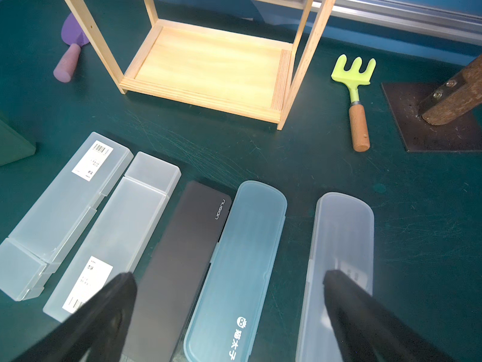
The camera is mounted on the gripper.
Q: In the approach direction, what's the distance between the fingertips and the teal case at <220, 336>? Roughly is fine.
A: Approx. 0.07 m.
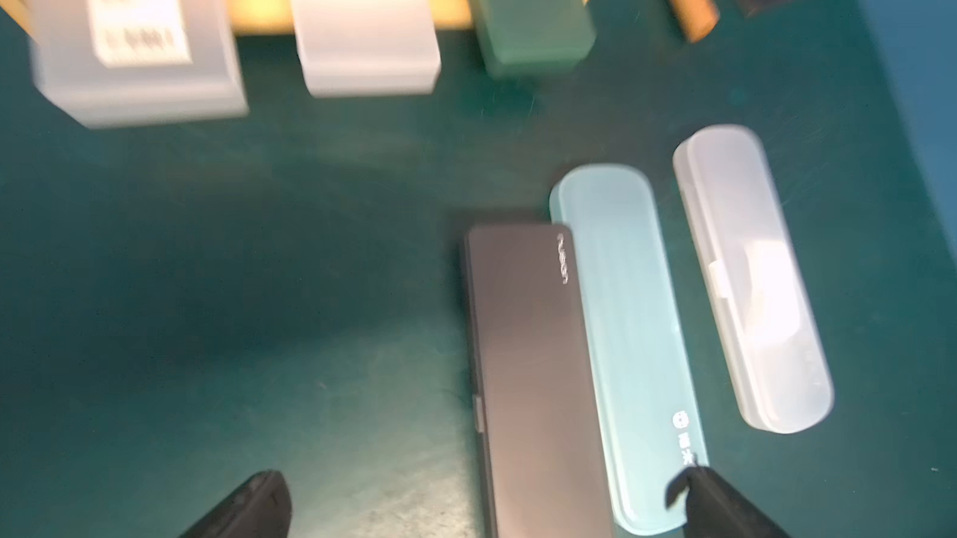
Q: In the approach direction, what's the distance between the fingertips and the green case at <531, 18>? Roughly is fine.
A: Approx. 0.21 m.
